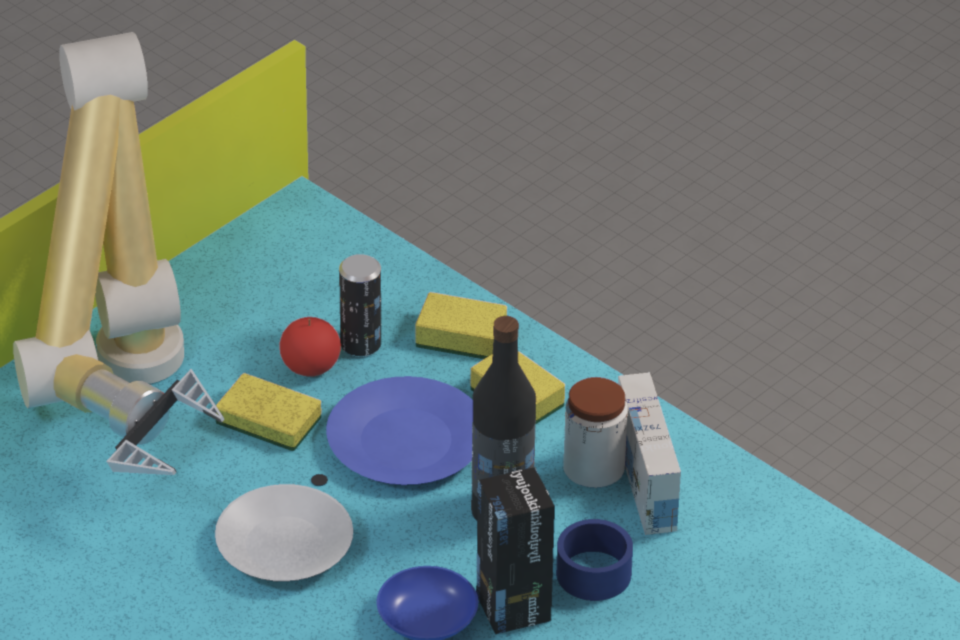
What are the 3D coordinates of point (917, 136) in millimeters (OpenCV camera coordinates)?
(755, -316, 6502)

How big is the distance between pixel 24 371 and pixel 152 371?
0.203 metres

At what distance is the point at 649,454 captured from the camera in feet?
14.914

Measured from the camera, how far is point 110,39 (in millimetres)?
4637

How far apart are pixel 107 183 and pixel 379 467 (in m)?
0.485

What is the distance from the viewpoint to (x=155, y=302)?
471.6 centimetres

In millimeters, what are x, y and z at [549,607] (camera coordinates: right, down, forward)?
(82, 340, 4454)

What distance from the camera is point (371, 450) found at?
15.373 ft

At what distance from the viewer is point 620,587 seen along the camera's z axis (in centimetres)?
450.0

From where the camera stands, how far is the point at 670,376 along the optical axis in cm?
602.7

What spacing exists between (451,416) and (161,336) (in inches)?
15.13

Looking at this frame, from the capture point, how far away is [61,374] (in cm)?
462.2

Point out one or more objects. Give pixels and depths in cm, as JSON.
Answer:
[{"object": "bowl", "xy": [427, 602], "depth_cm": 448.7}, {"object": "box", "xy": [515, 550], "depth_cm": 437.2}]

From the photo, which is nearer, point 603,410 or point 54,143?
point 603,410

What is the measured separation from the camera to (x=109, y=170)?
4644 mm

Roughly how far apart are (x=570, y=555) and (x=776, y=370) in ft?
5.088

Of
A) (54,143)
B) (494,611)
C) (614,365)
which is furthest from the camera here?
(54,143)
